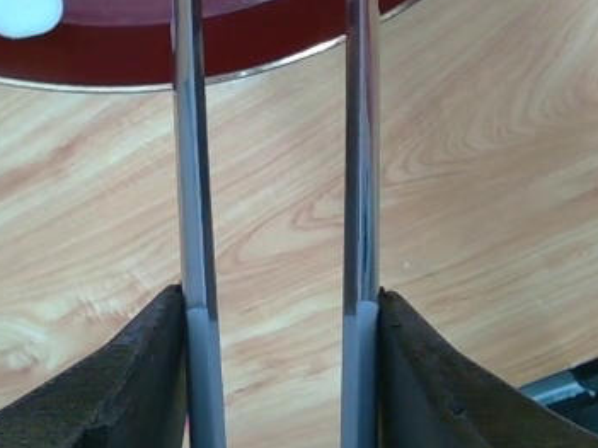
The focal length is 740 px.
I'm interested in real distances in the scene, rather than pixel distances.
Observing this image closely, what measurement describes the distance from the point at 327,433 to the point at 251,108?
0.717 ft

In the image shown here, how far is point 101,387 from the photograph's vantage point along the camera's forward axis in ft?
0.299

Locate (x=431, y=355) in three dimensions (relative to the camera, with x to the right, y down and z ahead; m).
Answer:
(0.019, 0.019, 0.106)

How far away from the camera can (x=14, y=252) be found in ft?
1.002

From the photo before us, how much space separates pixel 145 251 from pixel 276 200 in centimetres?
6.1

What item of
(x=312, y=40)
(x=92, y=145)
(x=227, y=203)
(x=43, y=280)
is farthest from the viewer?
(x=43, y=280)

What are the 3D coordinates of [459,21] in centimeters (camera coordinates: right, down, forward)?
(5.4, -6.9, 24.9)

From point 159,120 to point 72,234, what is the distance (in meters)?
0.069

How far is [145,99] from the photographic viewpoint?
261 mm

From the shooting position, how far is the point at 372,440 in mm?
129

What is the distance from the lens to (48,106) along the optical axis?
0.853 ft

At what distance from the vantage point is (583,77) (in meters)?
0.268

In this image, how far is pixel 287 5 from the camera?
0.230 metres

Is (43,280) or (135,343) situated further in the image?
(43,280)

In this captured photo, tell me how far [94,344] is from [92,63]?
0.165m

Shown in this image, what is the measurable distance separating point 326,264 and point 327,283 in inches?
0.47

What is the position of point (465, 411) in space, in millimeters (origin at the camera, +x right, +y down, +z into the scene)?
(19, 22, 86)

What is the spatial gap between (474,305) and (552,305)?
1.52 inches

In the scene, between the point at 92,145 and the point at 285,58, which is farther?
the point at 92,145

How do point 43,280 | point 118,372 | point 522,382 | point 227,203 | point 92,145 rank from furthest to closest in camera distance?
point 522,382, point 43,280, point 227,203, point 92,145, point 118,372

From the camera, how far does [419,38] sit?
9.94 inches

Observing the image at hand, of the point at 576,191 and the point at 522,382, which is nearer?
the point at 576,191

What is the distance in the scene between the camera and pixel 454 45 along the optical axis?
255 millimetres
